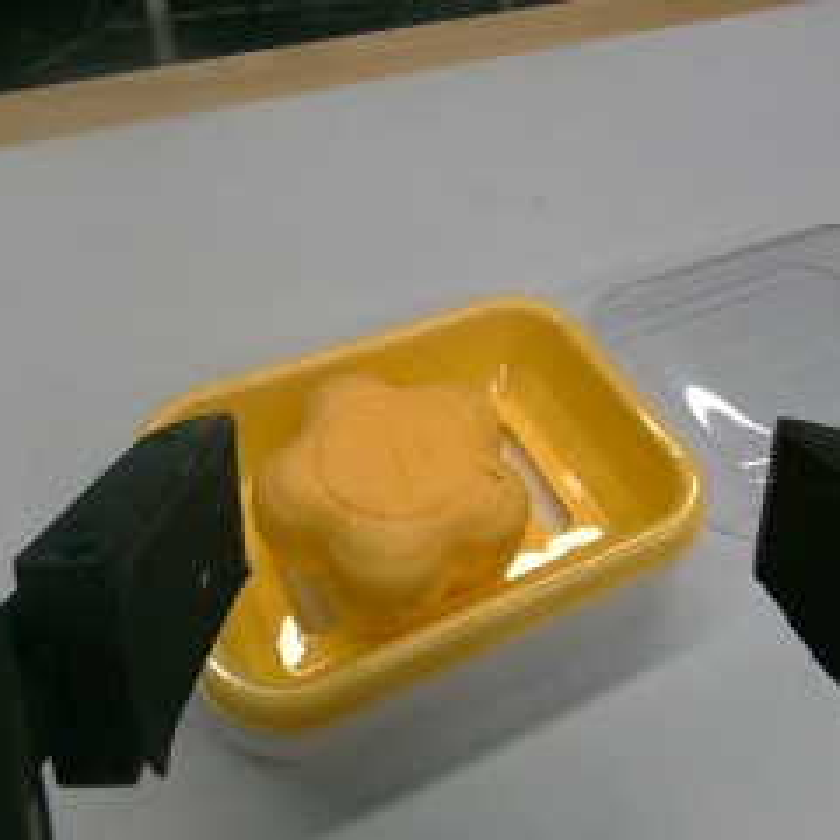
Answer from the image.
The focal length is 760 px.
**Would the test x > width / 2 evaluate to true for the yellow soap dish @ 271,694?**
no

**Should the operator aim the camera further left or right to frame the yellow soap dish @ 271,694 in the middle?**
left

